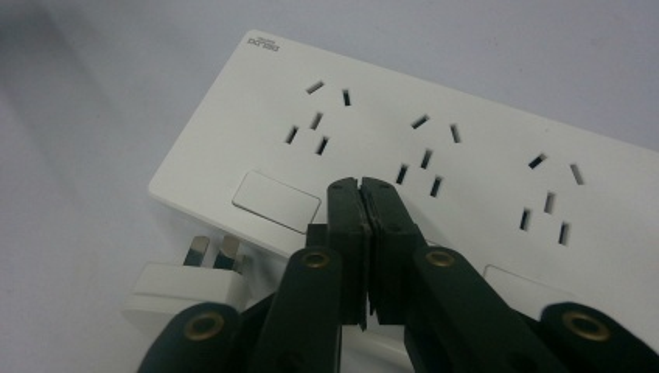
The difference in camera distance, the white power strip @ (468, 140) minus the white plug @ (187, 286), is 2.3 cm.
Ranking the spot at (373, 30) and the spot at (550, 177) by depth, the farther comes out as the spot at (373, 30).
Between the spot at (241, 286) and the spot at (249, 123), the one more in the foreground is the spot at (241, 286).
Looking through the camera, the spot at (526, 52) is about 16.7 cm away.
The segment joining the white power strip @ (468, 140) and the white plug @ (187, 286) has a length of 10.8 cm.
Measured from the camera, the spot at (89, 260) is 14.1 cm away.
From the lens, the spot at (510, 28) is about 17.3 cm away.
